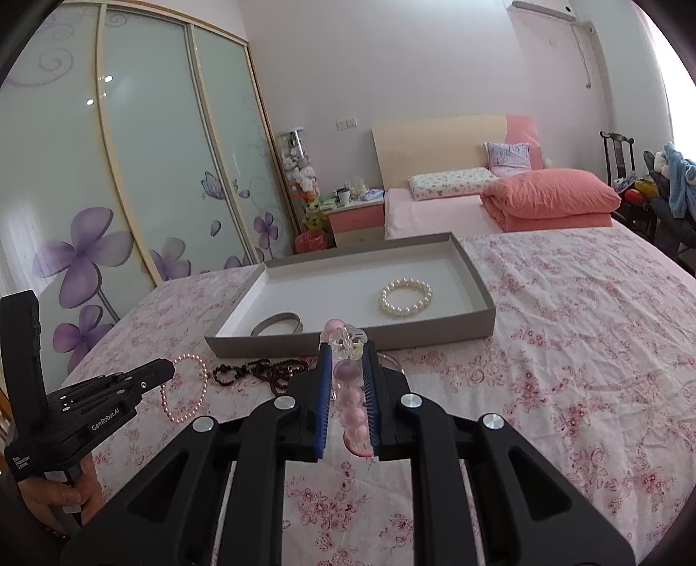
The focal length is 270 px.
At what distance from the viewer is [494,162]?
5.842ft

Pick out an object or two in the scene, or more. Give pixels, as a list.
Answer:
- big pink bead bracelet (350,409)

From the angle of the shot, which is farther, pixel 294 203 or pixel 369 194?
pixel 294 203

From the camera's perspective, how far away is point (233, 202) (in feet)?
5.189

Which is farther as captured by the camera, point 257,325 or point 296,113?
point 296,113

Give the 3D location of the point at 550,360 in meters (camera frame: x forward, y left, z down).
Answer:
(0.186, -0.185, 0.071)

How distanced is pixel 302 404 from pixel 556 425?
194mm

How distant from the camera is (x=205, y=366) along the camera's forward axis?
29.6cm

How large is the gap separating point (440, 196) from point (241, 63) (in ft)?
6.652

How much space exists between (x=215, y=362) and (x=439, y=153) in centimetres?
221.2

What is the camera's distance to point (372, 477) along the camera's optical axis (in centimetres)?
15.0

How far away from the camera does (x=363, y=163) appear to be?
85.14 inches

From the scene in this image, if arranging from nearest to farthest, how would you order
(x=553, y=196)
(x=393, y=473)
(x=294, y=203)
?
(x=393, y=473)
(x=553, y=196)
(x=294, y=203)

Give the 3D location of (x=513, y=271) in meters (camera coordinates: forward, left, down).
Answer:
(0.316, -0.226, -0.016)

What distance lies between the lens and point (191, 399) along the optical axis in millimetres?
247

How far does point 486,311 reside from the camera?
0.222m

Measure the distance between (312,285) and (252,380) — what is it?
18.7cm

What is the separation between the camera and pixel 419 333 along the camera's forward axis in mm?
242
